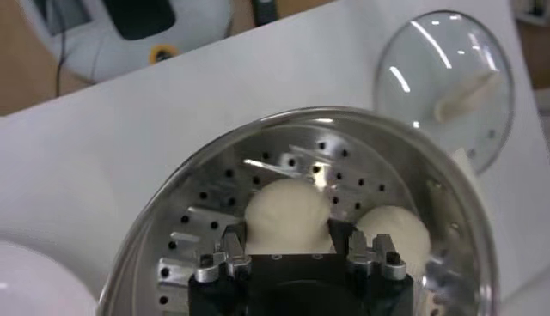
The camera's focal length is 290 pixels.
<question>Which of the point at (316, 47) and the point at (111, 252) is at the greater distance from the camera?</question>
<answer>point at (316, 47)</answer>
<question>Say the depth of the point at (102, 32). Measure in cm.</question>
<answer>80.5</answer>
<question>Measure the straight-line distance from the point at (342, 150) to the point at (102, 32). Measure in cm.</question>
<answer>85.4</answer>
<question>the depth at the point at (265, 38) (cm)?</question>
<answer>40.2</answer>
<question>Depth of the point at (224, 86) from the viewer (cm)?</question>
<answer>39.0</answer>
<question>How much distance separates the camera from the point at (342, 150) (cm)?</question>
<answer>27.1</answer>
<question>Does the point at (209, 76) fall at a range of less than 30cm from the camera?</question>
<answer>no</answer>
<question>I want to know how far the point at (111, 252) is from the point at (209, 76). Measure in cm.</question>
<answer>25.9</answer>
